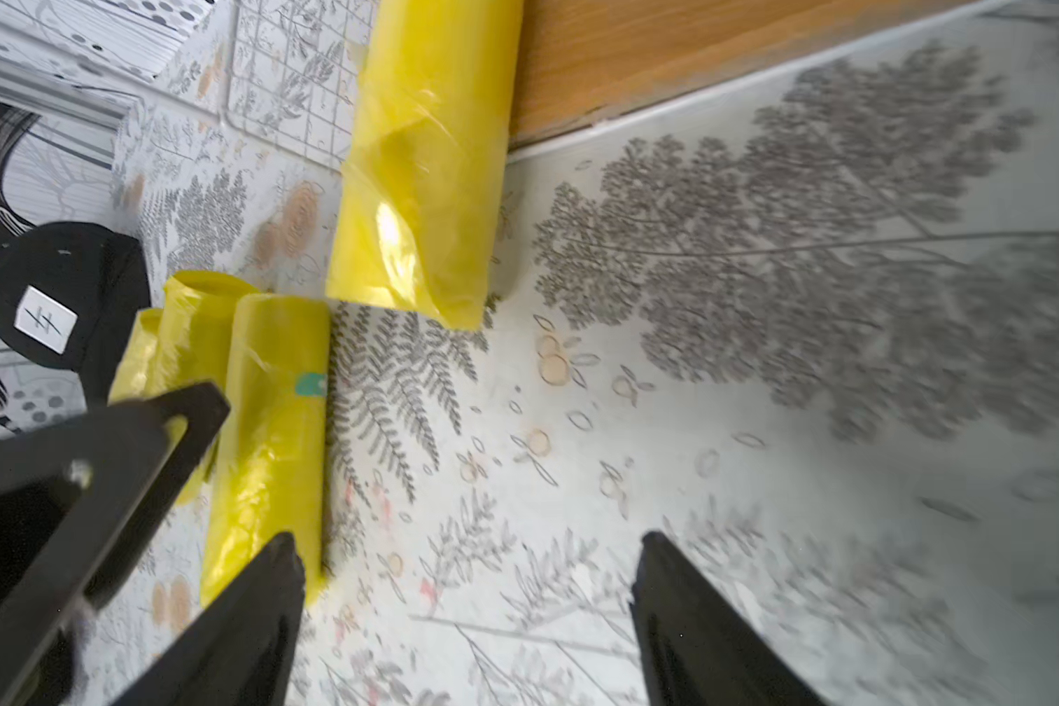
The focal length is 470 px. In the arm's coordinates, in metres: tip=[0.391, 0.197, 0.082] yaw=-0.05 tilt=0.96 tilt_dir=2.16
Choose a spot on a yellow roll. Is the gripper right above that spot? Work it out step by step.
Yellow roll: pixel (425, 164)
Spot straight below the gripper: (609, 512)
Gap right in the image ≈ -0.027 m
Gap up in the image ≈ 0.095 m
Image right, in the arm's axes = (cos(yaw), sin(yaw)) = (cos(-0.05), sin(-0.05)) = (0.999, -0.050)
Image up, in the arm's axes = (-sin(yaw), cos(yaw)) = (0.050, 0.999)
Move = gap right * image right + gap up * image up = -0.027 * (0.999, -0.050) + 0.095 * (0.050, 0.999) = (-0.022, 0.096) m
Goal = tip + move = (0.391, 0.197) + (-0.022, 0.096) = (0.369, 0.293) m
Distance to move = sqrt((-0.022)^2 + 0.096^2) = 0.098 m
Lined up (within 0.02 m)? 0.098 >= 0.02, so no
